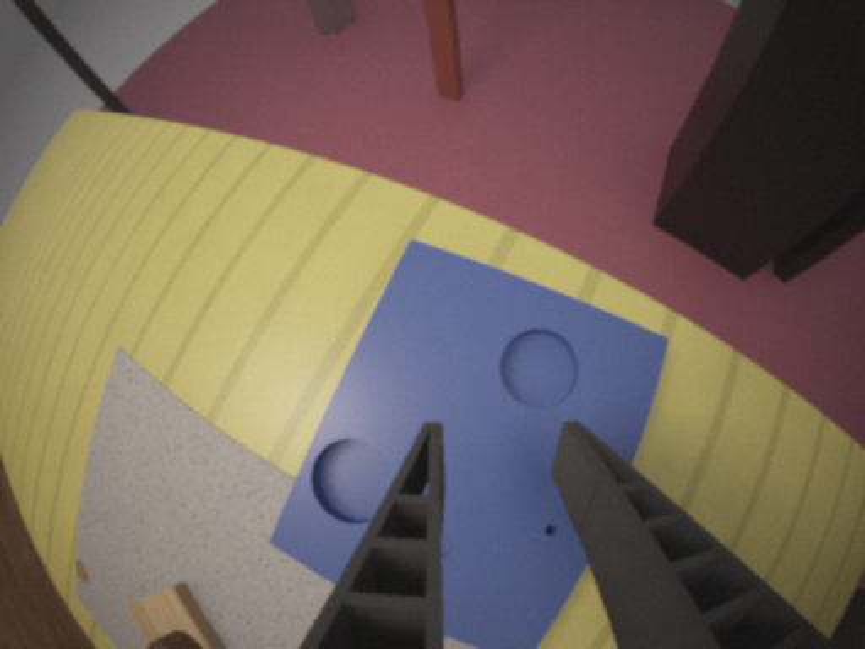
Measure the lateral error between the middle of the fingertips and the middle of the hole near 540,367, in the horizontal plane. 1.5 in
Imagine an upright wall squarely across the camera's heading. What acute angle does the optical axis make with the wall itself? 18 deg
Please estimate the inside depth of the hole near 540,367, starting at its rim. 0.3 in
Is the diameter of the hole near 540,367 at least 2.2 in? No
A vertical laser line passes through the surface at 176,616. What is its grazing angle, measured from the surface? 90 deg
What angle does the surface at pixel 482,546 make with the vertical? 90 deg
